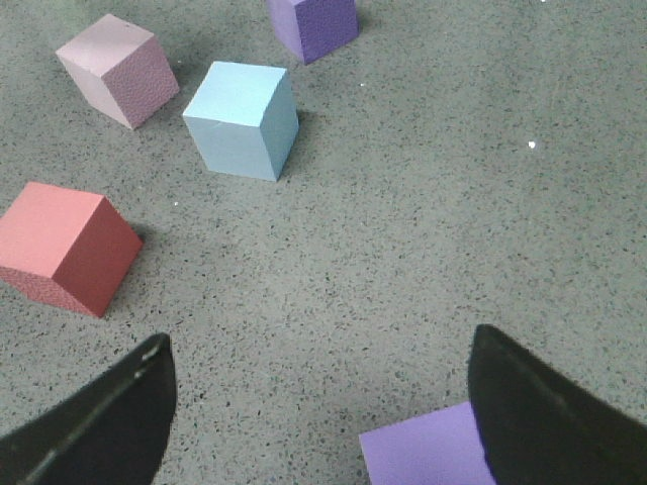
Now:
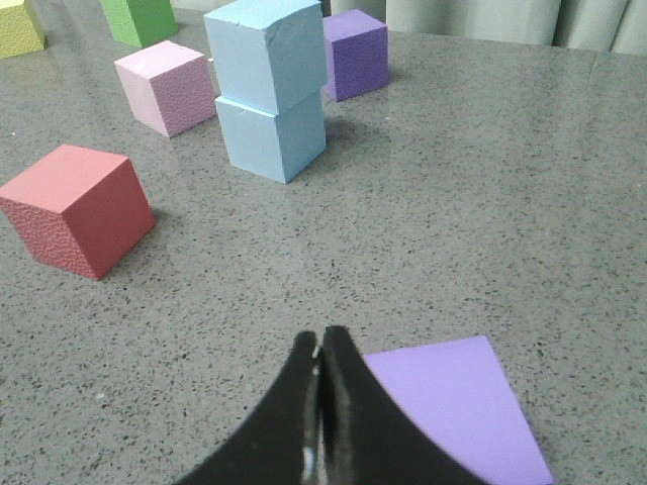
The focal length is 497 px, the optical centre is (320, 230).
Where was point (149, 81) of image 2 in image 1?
[101, 78]
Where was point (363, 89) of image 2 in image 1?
[332, 46]
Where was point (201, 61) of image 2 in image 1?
[152, 41]
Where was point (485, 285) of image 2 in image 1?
[475, 290]
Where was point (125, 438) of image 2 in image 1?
out of view
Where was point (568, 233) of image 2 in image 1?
[551, 222]
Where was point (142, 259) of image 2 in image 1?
[137, 288]
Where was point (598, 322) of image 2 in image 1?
[580, 322]
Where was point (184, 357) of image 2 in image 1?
[201, 396]
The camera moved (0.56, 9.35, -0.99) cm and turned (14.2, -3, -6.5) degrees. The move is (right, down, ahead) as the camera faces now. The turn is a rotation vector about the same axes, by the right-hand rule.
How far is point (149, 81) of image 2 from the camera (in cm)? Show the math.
Match in image 1: (101, 78)
Lens distortion: small
Corrected for the turn = (101, 78) rotated by (-14.2, 3, 6.5) degrees = (151, 187)
Disparity in y = 187 - 81 = 106 px
Pixels from centre = 187 - 230 = -43 px
Depth = (focal length · move down - pixels from centre · move ahead) / disparity = (497 · 9.35 - (-43) · (-0.99)) / 106 = (4646.95 - 42.57) / 106 = 4604.38 / 106 = 43.4 cm
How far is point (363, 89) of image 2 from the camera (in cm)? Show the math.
Match in image 1: (332, 46)
Lens distortion: small
Corrected for the turn = (332, 46) rotated by (-14.2, 3, 6.5) degrees = (370, 180)
Disparity in y = 180 - 89 = 91 px
Pixels from centre = 180 - 230 = -50 px
Depth = (focal length · move down - pixels from centre · move ahead) / disparity = (497 · 9.35 - (-50) · (-0.99)) / 91 = (4646.95 - 49.5) / 91 = 4597.45 / 91 = 50.5 cm
